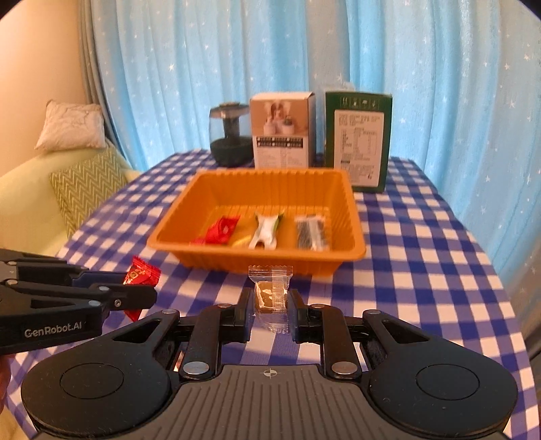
### How far does the camera sit from the surface at <217, 207>? A rough figure will do.
~0.48 m

### Measured from the camera, is the surface at <381, 346> farther than the surface at <371, 137>? True or false?
False

### Checking: how far is the surface at <243, 47> from my camera right now? A rough figure will do.
~0.71 m

### Tell me the distance between the camera and the surface at <141, 104>. A rough figure will do.
~1.09 m

### does the surface at <318, 219> sit closer to the lens than the surface at <133, 121> does
True or false?
True

